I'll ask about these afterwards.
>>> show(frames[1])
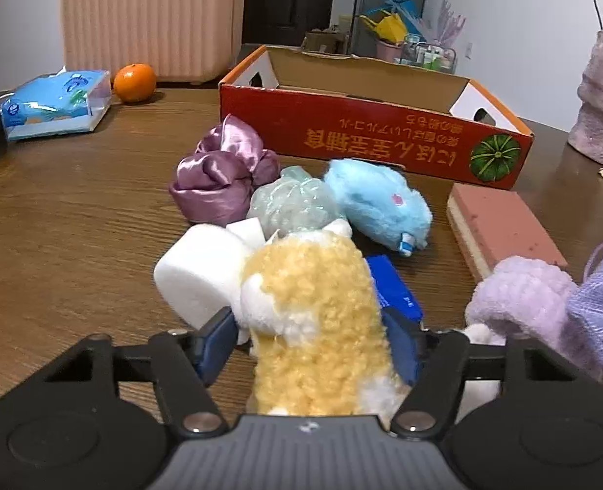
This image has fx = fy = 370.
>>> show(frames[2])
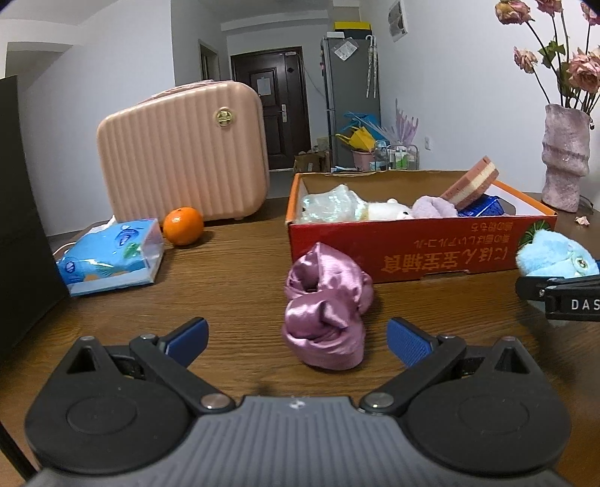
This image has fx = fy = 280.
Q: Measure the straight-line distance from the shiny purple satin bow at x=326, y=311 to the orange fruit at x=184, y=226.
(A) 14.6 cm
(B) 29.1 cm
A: B
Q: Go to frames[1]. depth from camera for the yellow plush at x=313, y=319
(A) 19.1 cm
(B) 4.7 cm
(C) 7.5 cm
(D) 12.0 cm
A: D
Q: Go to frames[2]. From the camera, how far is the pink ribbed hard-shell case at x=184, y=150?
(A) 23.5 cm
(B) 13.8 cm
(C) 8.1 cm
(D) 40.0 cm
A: D
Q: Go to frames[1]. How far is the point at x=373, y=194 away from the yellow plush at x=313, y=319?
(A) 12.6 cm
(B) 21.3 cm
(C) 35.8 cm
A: A
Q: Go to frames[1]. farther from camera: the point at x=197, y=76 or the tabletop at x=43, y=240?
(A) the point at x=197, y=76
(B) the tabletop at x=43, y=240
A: A
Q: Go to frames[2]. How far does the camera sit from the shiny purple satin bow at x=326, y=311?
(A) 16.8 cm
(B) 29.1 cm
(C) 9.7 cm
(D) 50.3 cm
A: A
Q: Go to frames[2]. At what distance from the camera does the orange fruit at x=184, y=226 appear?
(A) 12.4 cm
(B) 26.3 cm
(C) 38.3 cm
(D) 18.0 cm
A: C
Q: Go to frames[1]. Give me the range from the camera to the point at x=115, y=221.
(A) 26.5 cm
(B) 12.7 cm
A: A
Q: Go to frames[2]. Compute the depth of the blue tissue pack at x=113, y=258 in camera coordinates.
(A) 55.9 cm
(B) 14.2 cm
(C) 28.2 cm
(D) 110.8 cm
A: C
